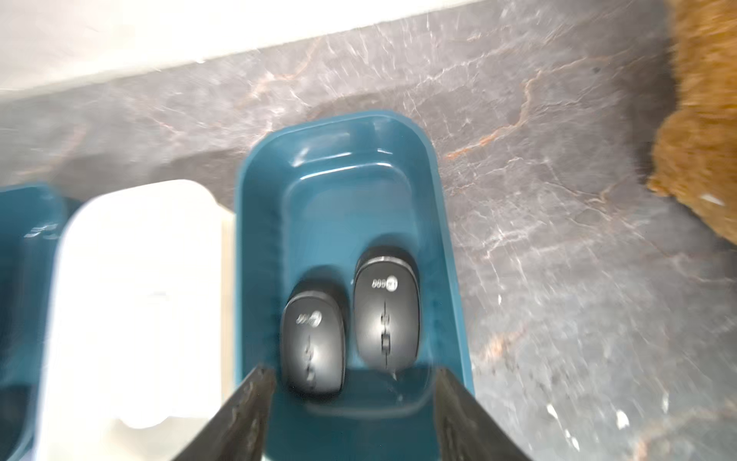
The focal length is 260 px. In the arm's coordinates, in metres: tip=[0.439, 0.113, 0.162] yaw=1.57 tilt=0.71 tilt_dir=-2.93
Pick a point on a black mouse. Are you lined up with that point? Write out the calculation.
Black mouse: at (385, 284)
Spot straight below the gripper: (381, 333)
Gap right in the image ≈ 0.003 m
Gap up in the image ≈ 0.037 m
Image right, in the arm's axes = (cos(yaw), sin(yaw)) = (cos(1.57), sin(1.57)) = (0.001, 1.000)
Image up, in the arm's axes = (-sin(yaw), cos(yaw)) = (-1.000, 0.001)
Move = gap right × image right + gap up × image up = 0.003 × (0.001, 1.000) + 0.037 × (-1.000, 0.001) = (-0.037, 0.003) m
Target = tip + move = (0.439, 0.113) + (-0.037, 0.003) = (0.402, 0.116) m
Length of the move = √((-0.037)² + 0.003²) = 0.037 m
Lined up (within 0.02 m)? 0.037 ≥ 0.02, so no
